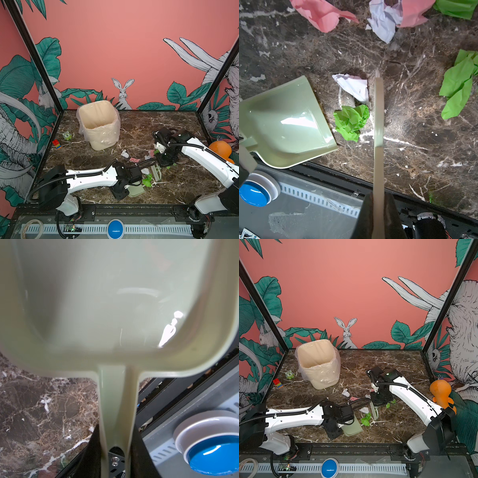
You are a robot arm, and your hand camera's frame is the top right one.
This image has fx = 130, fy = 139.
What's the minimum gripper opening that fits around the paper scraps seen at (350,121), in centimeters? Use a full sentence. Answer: A gripper closing on the paper scraps seen at (350,121) needs an opening of about 5.0 cm.
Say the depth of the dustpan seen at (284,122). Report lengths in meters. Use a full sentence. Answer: Seen from the camera, the dustpan seen at (284,122) lies at a depth of 0.238 m.
